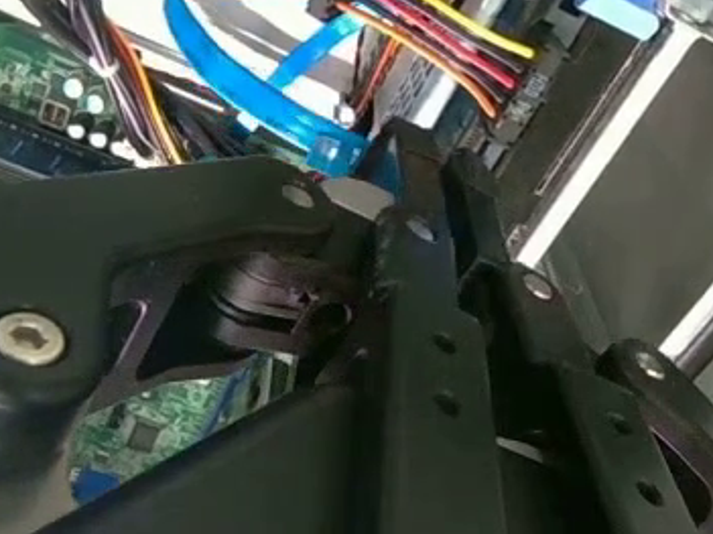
the point at column 431, row 218 depth value (millimetres) = 123
the point at column 431, row 218–the point at column 102, row 366 distance (millimetres) = 63
depth reading for the point at column 51, row 338 (millimetres) = 71
the point at column 348, row 291 rearward offset from the point at column 102, row 366 (millimetres) = 43
nearer to lens (the point at column 711, row 13 / the point at column 699, row 267) = point at column 711, row 13
